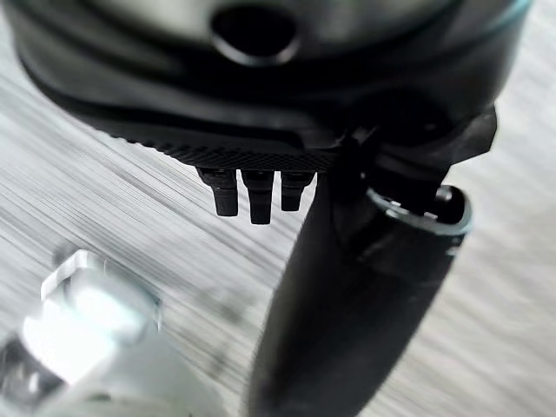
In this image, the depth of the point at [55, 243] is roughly 52.6cm.
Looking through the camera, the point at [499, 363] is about 58.0cm away.
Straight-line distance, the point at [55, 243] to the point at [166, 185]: 24.2cm.
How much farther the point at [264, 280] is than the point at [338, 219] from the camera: 48.5cm.
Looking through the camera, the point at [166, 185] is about 55.7cm away.
